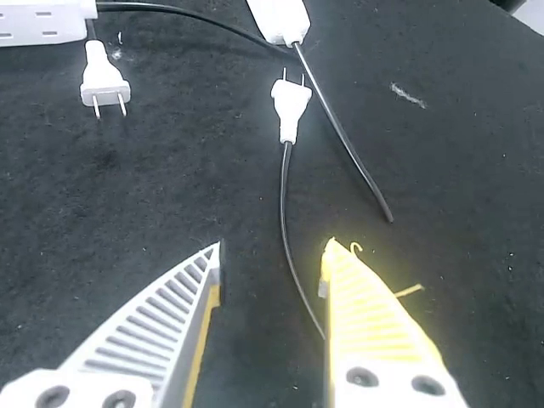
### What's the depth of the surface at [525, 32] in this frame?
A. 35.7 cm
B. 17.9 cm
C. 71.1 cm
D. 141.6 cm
A

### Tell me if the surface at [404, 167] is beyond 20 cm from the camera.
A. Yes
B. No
A

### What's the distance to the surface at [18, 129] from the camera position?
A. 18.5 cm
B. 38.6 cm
A

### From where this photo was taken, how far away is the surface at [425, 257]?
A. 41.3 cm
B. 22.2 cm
B

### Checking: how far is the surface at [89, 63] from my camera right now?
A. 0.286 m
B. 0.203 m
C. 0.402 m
B

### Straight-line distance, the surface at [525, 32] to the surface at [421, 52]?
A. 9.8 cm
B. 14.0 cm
B

